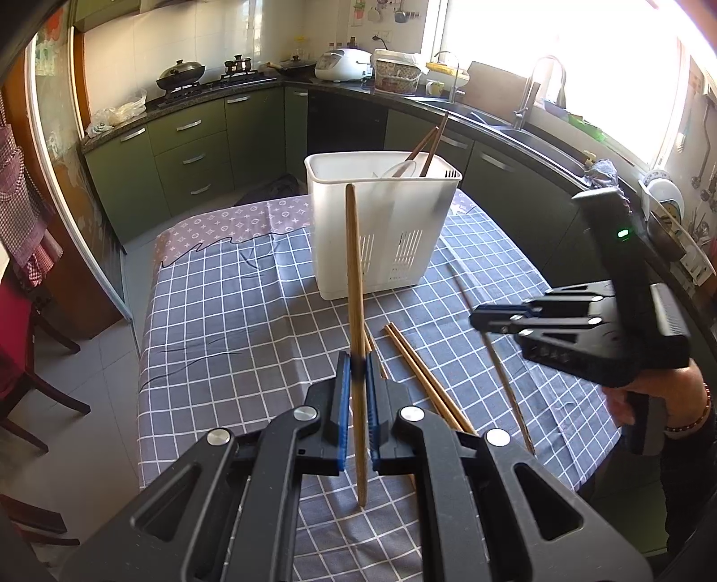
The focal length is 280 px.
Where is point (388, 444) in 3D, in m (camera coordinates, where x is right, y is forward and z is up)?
(0.009, 0.072, -0.044)

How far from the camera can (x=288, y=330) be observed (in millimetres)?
298

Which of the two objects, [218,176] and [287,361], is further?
[218,176]

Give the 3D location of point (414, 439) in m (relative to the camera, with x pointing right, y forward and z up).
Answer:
(0.017, 0.072, -0.043)

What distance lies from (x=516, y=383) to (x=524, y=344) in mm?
166

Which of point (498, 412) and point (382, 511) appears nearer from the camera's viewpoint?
point (382, 511)

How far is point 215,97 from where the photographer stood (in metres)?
1.113

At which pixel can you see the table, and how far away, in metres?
(224, 323), 0.296 metres

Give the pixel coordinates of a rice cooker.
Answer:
(343, 63)

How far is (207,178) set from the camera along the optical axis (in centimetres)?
146.0

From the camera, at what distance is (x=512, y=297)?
0.359 m

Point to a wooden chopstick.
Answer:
(354,269)

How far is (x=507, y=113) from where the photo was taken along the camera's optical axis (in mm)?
958

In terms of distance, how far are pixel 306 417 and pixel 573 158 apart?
138.6 cm

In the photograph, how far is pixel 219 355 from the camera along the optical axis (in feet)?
0.880

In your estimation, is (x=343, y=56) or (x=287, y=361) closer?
(x=287, y=361)

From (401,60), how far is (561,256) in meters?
1.018

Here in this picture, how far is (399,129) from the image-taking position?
964mm

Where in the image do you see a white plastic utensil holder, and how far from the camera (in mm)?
(381, 224), 254 mm

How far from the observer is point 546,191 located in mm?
646

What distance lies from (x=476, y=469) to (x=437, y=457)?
0.059 ft
